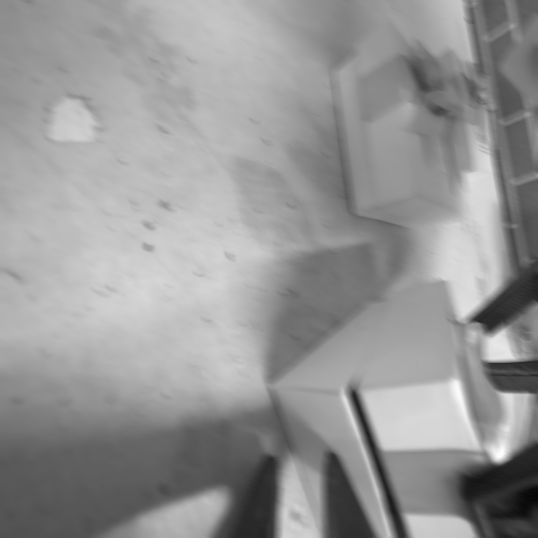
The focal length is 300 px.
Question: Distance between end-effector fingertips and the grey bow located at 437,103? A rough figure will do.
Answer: 152 millimeters

